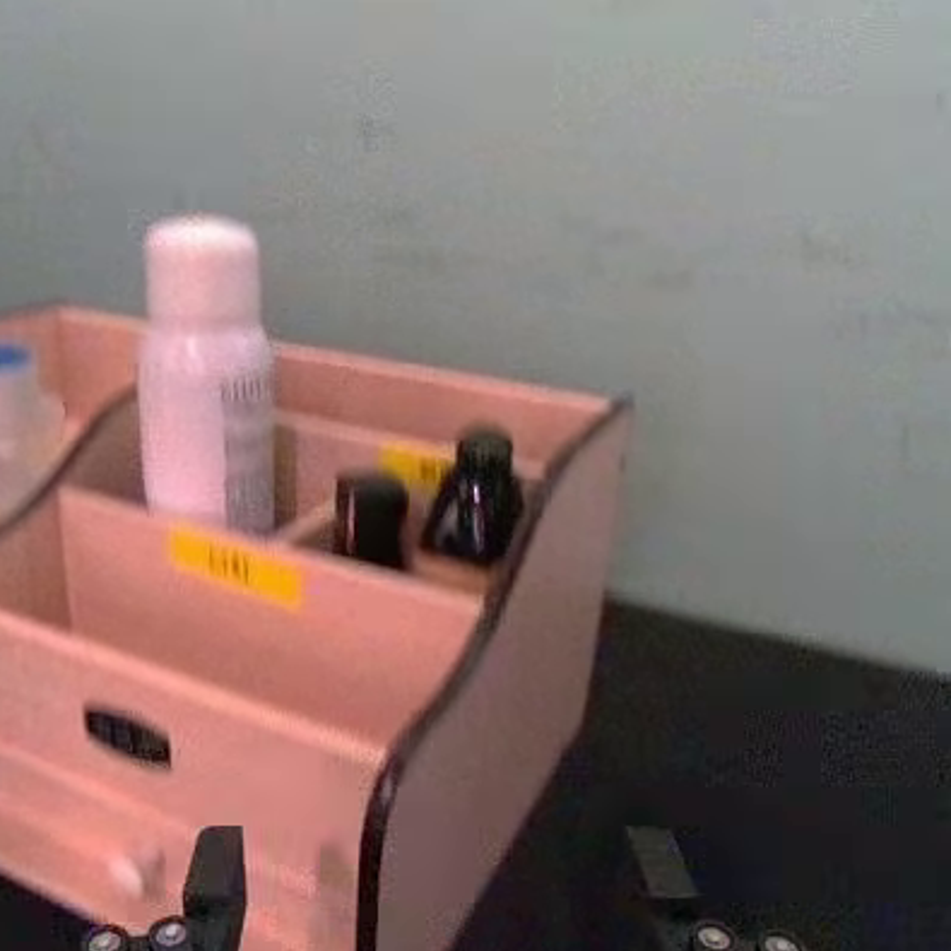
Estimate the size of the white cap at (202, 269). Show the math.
True span ≈ 3.3 cm
Edges: (148, 269), (258, 269)
Apparent span = 258 - 148 = 110 px
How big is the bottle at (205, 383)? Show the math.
True span ≈ 9.5 cm
Edges: (205, 217), (205, 521)
Apparent span = 521 - 217 = 304 px
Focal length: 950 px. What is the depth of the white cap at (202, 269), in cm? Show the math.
Depth = focal length × true span / apparent span = 950 × 3.3 / 110 = 28.5 cm
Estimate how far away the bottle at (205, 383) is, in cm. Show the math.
Depth = focal length × true span / apparent span = 950 × 9.5 / 304 = 29.7 cm
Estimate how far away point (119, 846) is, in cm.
29.2
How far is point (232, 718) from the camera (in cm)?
23.9
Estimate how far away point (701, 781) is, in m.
0.369
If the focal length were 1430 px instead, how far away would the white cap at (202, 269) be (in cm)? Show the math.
Depth = focal length × true span / apparent span = 1430 × 3.3 / 110 = 42.9 cm
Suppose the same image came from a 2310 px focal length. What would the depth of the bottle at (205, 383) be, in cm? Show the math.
Depth = focal length × true span / apparent span = 2310 × 9.5 / 304 = 72.2 cm
